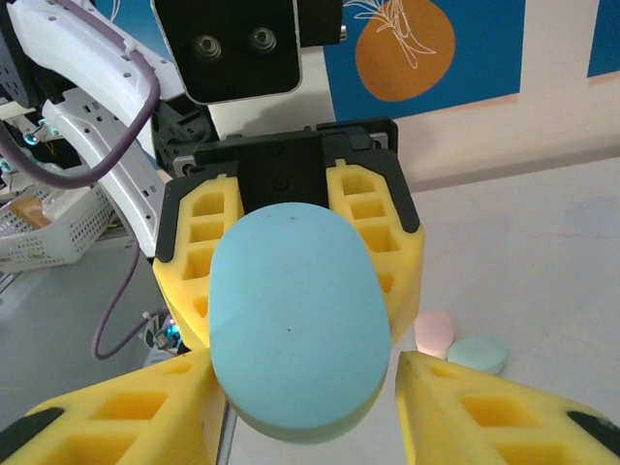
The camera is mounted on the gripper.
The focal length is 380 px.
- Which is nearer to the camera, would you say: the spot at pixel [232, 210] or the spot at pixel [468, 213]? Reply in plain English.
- That's the spot at pixel [232, 210].
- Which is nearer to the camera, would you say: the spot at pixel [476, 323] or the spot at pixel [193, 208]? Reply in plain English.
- That's the spot at pixel [193, 208].
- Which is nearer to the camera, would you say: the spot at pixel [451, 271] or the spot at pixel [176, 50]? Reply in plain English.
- That's the spot at pixel [176, 50].
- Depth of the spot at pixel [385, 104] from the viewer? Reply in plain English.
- Close to 67.8 cm.
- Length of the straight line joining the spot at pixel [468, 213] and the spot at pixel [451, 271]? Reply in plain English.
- It comes to 14.5 cm.
